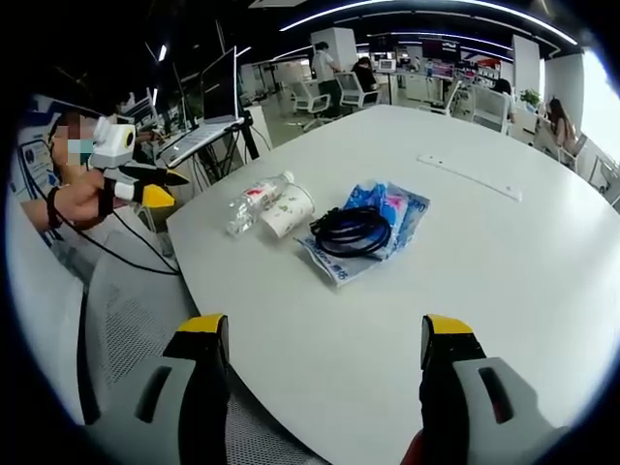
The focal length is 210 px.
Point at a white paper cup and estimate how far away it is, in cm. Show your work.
Pixel: (294, 207)
Endpoints: (270, 226), (307, 193)
Apparent size = √((307 − 270)² + (226 − 193)²) = 50 px
True size ≈ 8.2 cm
Distance = focal length × true size / apparent size = 210 × 8.2 / 50 = 34.4 cm
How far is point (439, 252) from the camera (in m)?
0.27
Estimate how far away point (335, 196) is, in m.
0.41
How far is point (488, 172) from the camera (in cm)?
38.9
